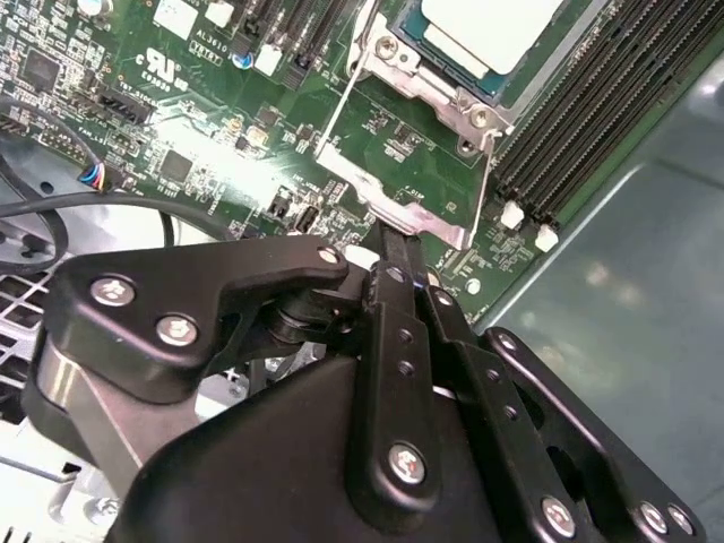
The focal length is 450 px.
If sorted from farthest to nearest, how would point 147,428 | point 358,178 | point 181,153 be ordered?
point 181,153 → point 358,178 → point 147,428

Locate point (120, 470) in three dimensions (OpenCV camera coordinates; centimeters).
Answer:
(-3.3, 2.7, 6.0)

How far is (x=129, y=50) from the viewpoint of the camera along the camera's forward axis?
0.172 m

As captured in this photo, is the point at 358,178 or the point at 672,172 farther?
the point at 672,172

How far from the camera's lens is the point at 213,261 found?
0.290 feet

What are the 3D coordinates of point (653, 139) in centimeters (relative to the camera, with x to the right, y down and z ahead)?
(12.8, -5.7, 19.4)

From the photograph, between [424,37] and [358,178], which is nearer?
[358,178]

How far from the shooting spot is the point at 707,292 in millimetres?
143

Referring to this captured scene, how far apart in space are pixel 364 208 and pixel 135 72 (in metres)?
0.109

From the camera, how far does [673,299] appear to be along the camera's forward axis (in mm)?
152

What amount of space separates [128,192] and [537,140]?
7.04 inches

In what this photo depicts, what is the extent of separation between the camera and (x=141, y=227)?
0.220 meters

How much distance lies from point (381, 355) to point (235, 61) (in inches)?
5.41

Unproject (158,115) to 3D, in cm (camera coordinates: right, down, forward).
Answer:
(-8.3, -6.3, 18.4)

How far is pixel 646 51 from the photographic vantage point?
0.585ft

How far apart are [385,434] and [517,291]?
0.583ft

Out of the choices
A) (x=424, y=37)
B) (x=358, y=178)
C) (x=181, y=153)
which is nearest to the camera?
(x=358, y=178)

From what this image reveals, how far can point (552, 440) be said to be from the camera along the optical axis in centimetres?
10.2

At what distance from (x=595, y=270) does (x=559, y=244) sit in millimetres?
28

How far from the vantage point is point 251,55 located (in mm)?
166

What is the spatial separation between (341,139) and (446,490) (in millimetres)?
153

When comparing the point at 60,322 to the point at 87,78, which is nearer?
the point at 60,322

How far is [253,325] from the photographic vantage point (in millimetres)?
109
